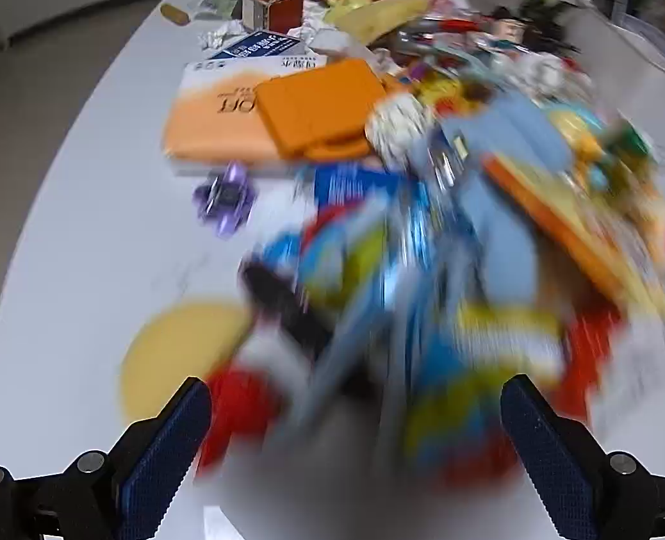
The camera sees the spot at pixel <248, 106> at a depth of 23 cm.
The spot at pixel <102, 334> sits 20 cm from the camera.
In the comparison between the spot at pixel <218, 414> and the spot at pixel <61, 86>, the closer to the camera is the spot at pixel <218, 414>.
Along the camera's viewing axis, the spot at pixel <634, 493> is 5 cm out.
